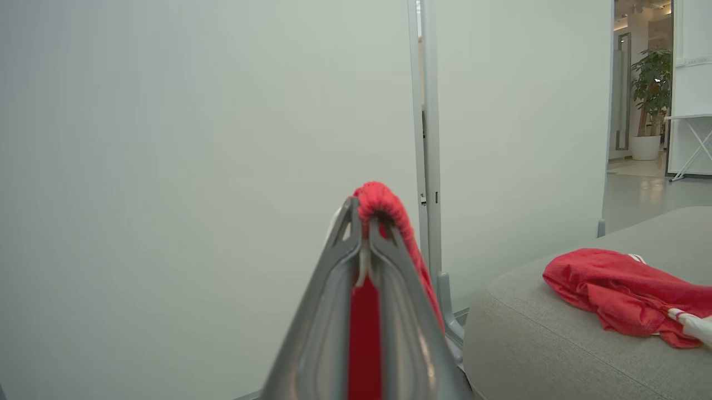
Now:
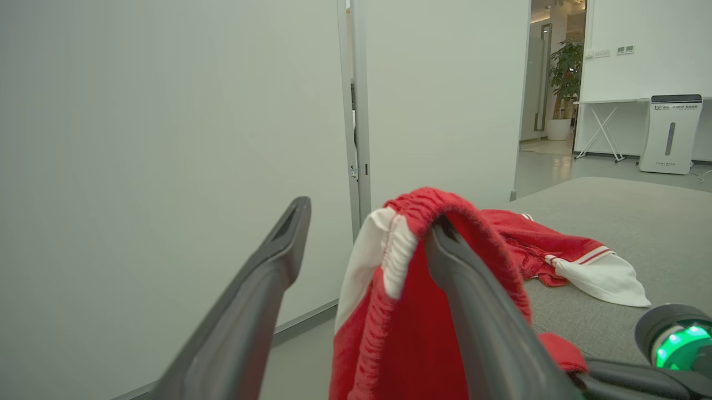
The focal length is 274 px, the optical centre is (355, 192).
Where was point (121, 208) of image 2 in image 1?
[208, 233]
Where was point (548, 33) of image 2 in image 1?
[626, 43]
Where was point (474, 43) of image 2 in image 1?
[552, 60]
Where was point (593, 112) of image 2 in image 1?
[690, 128]
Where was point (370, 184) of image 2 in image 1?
[440, 213]
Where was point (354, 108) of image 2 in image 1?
[424, 134]
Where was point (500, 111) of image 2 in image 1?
[584, 132]
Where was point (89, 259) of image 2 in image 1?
[178, 280]
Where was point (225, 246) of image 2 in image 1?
[297, 272]
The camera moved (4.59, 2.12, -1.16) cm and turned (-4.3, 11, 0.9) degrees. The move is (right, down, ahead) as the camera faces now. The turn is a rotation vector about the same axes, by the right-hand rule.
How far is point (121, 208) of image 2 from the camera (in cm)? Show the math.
In image 1: (208, 233)
Lens distortion: too large to triangulate
Depth by eye ≈ 52.4 cm
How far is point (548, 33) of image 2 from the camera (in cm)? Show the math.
In image 1: (626, 43)
Lens distortion: too large to triangulate
Depth by eye ≈ 379.3 cm
